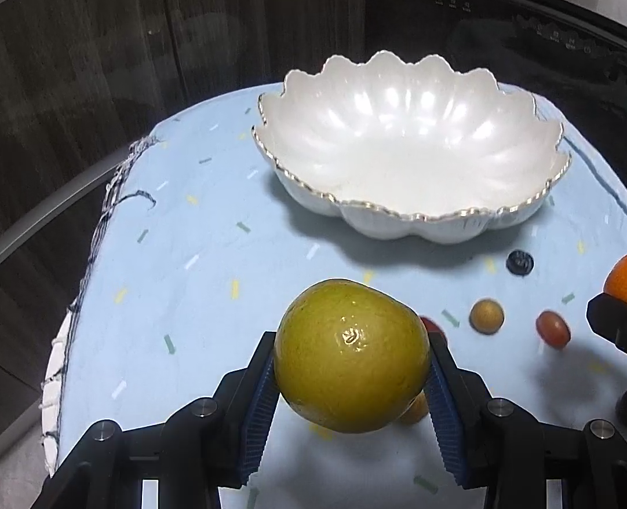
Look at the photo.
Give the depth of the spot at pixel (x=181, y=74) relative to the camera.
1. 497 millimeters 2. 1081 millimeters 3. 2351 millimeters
1. 497 millimeters
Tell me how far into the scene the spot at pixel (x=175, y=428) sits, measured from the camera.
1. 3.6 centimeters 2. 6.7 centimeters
2. 6.7 centimeters
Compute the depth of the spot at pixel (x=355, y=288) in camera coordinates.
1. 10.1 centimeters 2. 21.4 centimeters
1. 10.1 centimeters
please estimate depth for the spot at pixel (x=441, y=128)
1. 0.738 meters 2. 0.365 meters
2. 0.365 meters
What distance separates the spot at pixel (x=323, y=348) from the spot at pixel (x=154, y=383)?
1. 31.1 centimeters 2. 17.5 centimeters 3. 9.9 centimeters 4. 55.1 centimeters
2. 17.5 centimeters
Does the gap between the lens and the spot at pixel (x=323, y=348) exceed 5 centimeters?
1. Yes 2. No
1. Yes
